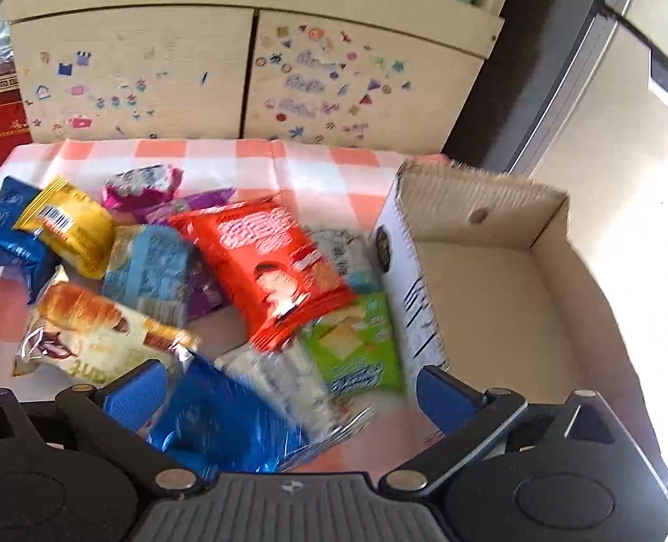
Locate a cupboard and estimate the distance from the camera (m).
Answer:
(251, 74), 0.359 m

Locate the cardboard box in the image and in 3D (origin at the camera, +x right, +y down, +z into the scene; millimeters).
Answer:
(486, 200), at (130, -59, 310)

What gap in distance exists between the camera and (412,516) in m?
0.049

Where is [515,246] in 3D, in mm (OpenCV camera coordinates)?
(184, -24, 365)

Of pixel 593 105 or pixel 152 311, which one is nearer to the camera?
pixel 152 311

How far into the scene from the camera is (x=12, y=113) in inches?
17.57

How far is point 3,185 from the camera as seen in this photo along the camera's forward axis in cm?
22.7

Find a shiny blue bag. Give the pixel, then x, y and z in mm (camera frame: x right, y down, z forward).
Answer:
(219, 428), at (-54, 77, 174)

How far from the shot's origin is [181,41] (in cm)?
31.2

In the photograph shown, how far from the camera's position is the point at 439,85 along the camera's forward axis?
0.401 metres

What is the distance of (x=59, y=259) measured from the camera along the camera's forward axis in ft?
0.776

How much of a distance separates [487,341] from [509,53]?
390 millimetres

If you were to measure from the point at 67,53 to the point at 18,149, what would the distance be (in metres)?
0.134

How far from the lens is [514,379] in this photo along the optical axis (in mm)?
286

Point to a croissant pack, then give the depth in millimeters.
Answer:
(93,331), 193 millimeters

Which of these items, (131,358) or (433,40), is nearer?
(131,358)

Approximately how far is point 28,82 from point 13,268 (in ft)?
0.734

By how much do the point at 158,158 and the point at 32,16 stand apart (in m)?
0.219

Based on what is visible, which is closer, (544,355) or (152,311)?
(152,311)

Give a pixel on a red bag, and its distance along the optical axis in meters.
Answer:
(272, 268), 0.241 meters

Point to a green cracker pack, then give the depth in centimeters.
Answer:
(355,342), 26.3 centimeters

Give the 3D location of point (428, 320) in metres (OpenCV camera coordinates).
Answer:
(0.054, 0.028, 0.219)

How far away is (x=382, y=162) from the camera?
0.440 metres
